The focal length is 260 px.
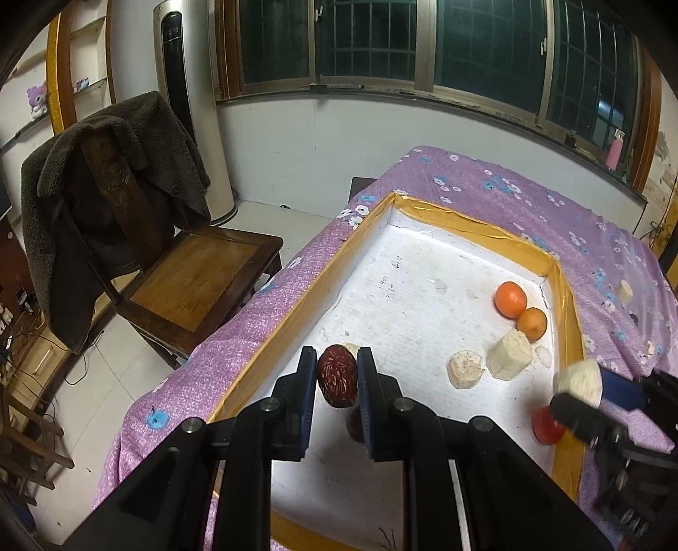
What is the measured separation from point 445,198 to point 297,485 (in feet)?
1.324

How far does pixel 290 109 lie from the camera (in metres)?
1.203

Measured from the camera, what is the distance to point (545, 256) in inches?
8.58

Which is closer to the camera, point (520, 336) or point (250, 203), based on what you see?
point (520, 336)

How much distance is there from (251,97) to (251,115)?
0.123m

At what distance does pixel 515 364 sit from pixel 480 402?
0.037 metres

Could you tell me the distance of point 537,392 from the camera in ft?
0.498

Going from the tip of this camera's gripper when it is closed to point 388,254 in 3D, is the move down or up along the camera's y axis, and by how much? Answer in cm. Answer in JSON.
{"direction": "up", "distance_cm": 6.7}

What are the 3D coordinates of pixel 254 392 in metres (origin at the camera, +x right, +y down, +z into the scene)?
(-0.048, 0.062, 0.140)

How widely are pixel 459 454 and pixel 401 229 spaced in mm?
253

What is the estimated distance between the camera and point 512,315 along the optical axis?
0.630 feet

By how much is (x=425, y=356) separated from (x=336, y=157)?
4.501 ft

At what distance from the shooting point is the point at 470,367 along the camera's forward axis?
15.8 cm

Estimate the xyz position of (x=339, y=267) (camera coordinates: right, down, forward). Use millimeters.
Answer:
(2, -15, 201)

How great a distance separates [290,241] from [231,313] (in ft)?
3.276

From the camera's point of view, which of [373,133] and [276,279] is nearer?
[276,279]

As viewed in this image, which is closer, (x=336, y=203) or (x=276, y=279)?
(x=276, y=279)

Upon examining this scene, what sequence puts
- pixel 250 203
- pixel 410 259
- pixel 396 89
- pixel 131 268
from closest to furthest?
pixel 410 259 → pixel 131 268 → pixel 396 89 → pixel 250 203

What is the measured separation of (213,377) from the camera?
0.508 feet

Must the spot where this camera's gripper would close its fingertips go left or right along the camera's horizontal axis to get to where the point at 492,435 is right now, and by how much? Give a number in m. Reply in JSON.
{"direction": "right", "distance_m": 0.046}

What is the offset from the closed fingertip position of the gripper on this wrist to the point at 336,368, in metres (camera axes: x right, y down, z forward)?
(0.000, 0.001, -0.021)

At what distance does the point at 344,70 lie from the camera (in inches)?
43.78

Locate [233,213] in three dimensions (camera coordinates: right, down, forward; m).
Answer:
(-0.739, -0.528, 1.731)

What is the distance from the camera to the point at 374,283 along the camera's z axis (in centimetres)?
22.6

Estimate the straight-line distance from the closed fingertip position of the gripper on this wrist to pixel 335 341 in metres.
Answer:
0.056

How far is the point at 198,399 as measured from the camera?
14.1 centimetres

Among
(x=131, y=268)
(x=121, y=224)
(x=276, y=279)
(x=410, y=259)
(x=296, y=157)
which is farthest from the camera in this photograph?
(x=296, y=157)
